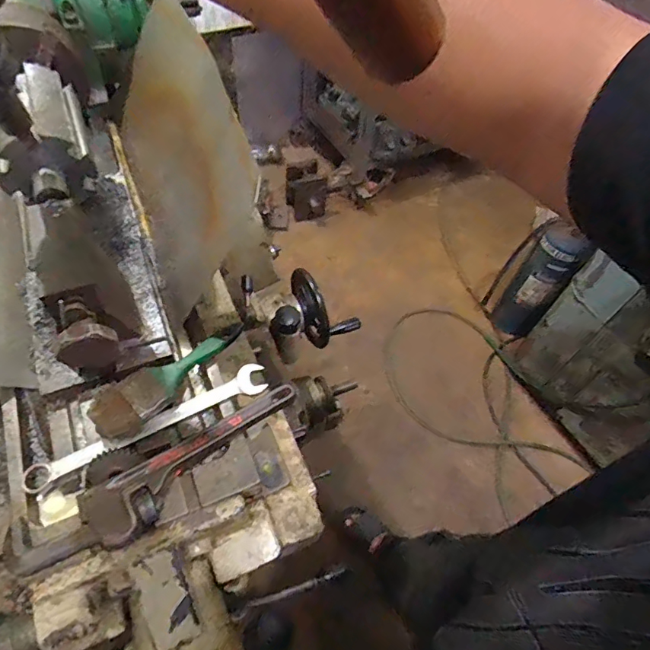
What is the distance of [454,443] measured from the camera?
5.616 ft

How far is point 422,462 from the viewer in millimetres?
1676

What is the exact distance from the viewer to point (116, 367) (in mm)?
574

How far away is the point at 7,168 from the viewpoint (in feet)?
1.919

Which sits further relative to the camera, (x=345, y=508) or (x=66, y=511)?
(x=345, y=508)

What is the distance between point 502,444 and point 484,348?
0.431 meters

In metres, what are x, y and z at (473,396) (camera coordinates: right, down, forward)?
(0.605, 0.294, 1.921)

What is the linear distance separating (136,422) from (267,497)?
19.1 cm

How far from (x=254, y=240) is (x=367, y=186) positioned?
1.668 m

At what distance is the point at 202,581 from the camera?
0.536 meters

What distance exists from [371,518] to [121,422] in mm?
1238

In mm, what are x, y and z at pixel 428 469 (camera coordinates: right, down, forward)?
(366, 512, 1667)

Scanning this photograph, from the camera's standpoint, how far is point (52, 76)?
669 millimetres

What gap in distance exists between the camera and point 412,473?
165.4cm

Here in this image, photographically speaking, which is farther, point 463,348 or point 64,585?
point 463,348

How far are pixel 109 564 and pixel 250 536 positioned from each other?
153mm

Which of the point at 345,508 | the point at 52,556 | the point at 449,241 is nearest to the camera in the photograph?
the point at 52,556

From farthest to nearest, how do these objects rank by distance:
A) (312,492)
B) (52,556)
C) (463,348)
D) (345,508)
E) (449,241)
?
(449,241), (463,348), (345,508), (312,492), (52,556)

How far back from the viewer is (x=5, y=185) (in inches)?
23.56

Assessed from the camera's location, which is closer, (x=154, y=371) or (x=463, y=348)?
(x=154, y=371)

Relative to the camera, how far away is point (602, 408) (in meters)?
1.614

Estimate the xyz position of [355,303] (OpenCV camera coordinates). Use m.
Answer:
(0.163, -0.118, 2.550)

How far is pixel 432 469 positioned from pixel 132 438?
4.399 ft
